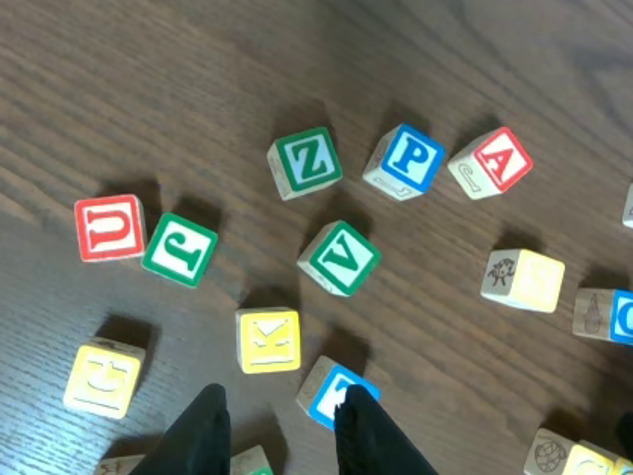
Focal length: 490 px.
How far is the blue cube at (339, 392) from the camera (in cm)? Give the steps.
Real size ~ 3.1 cm
Endpoints: (319, 424), (352, 373)
Apparent size = sqrt((352 - 319)**2 + (424 - 373)**2) = 61 px
Depth = focal length * real size / apparent size = 490 * 3.1 / 61 = 24.9 cm
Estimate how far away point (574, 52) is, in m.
0.329
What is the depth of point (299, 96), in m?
0.294
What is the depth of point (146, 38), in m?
0.281
